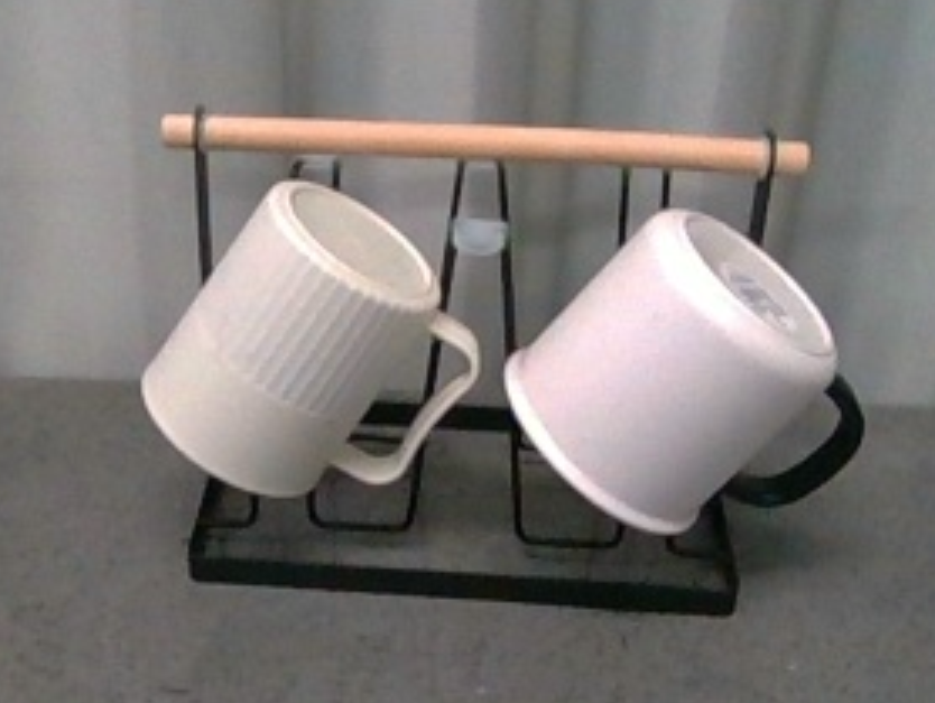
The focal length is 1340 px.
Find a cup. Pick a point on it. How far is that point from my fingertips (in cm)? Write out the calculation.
Where the fingertips would meet: pixel (444, 700), depth ~ 10.0 cm
Cup: pixel (264, 381), depth ~ 48.5 cm
Forward = object depth - fingertip depth = 48.5 - 10.0 = 38.5 cm
Right of the fingertips ~ -3.5 cm
Down from the fingertips ~ -2.9 cm
Total distance = sqrt(forward**2 + right**2 + down**2) = sqrt(38.5**2 + (-3.5)**2 + (-2.9)**2) = 38.8 cm
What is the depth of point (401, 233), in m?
0.573
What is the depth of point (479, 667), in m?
0.510
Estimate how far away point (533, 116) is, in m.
0.646
